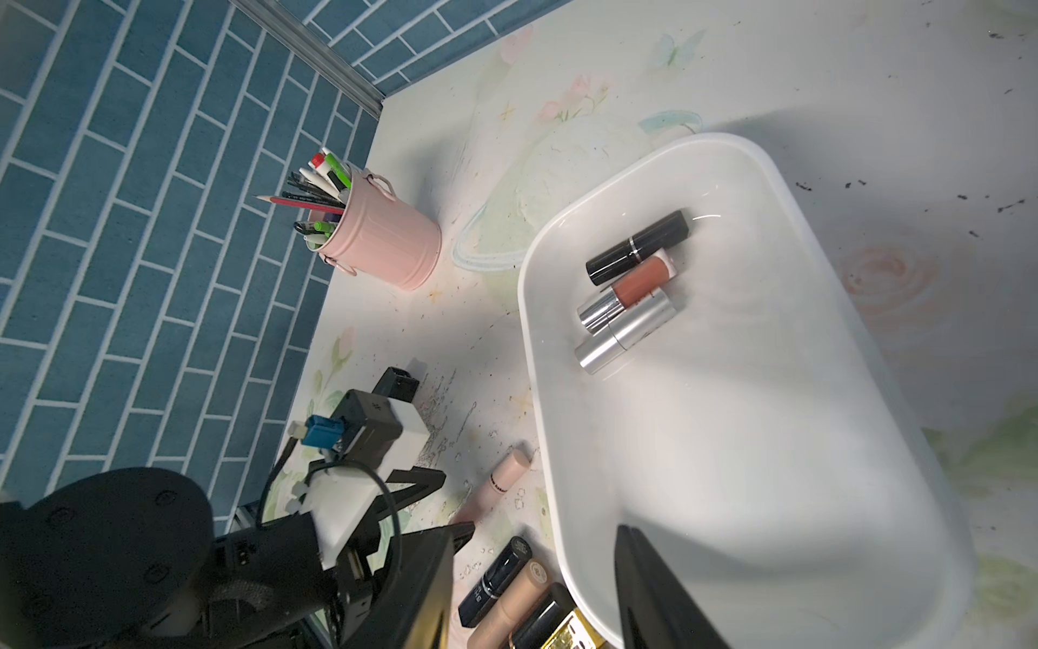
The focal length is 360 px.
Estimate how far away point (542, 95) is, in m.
0.408
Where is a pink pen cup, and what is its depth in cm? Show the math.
Position in the image: (384, 239)
Endpoints: (343, 215), (438, 257)
Apparent size = √((438 − 343)² + (257 − 215)²) = 104 px
Actual size ≈ 11.3 cm
Depth = focal length × actual size / apparent size = 360 × 11.3 / 104 = 39.1 cm
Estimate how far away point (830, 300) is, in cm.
16.5
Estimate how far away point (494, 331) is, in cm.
36.5
